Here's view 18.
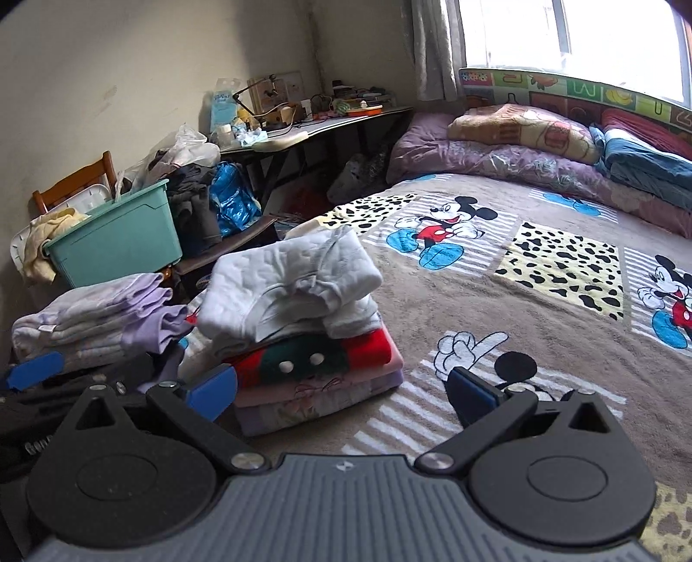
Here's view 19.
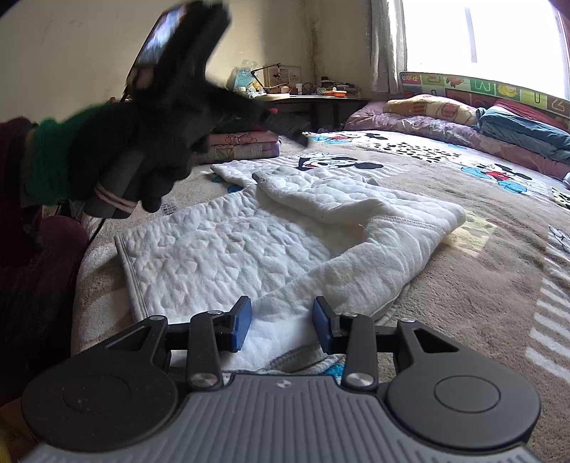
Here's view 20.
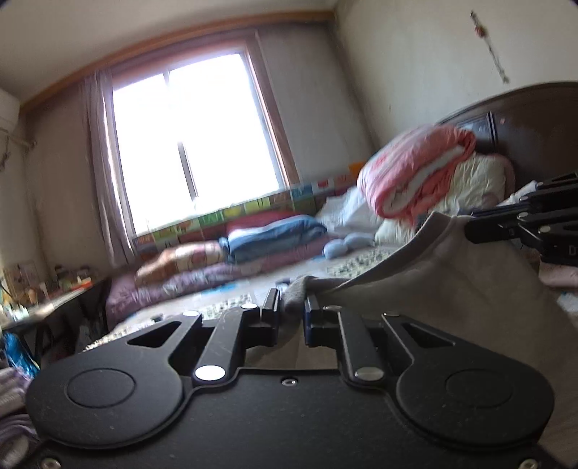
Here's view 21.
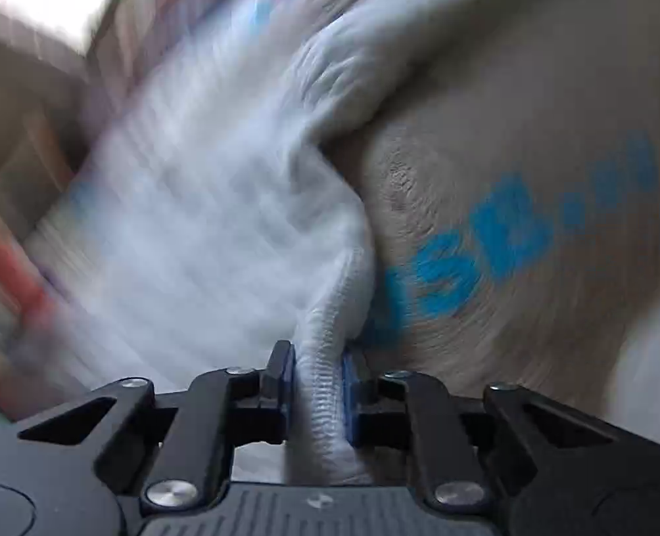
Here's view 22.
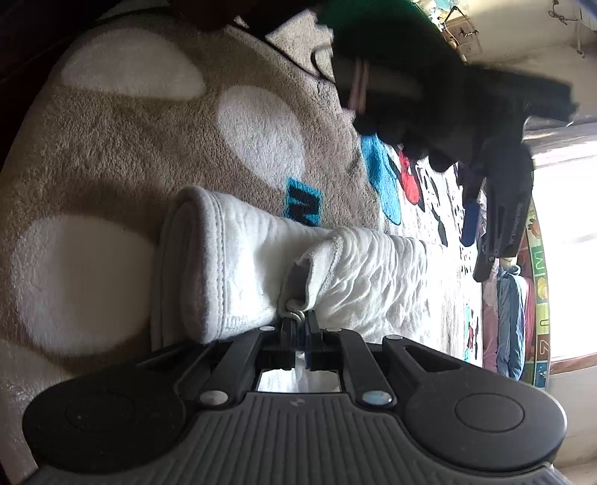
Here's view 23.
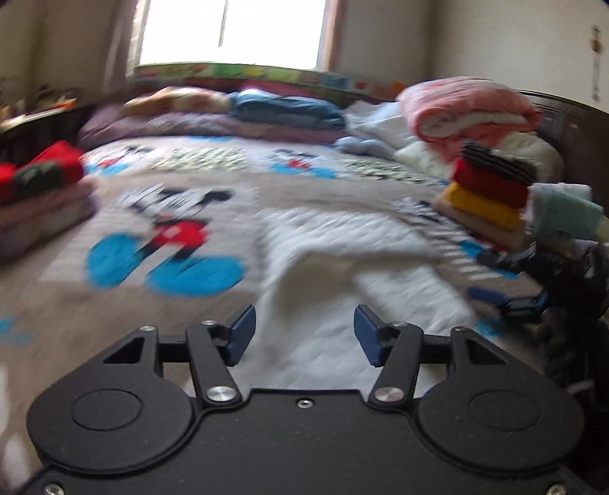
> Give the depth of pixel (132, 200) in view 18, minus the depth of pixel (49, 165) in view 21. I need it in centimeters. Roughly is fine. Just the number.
-79
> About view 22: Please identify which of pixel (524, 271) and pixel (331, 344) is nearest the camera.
pixel (331, 344)
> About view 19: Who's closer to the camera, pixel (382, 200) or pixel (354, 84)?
pixel (382, 200)
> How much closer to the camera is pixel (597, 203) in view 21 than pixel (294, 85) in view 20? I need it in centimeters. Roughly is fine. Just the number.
180
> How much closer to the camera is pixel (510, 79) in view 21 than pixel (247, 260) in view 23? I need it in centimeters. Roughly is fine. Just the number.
17
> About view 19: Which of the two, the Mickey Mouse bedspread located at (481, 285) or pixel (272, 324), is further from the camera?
Mickey Mouse bedspread located at (481, 285)
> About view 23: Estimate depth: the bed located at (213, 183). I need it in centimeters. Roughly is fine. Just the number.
57
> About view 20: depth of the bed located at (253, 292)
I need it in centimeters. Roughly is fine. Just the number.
109
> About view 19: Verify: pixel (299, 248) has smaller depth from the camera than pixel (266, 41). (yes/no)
Yes
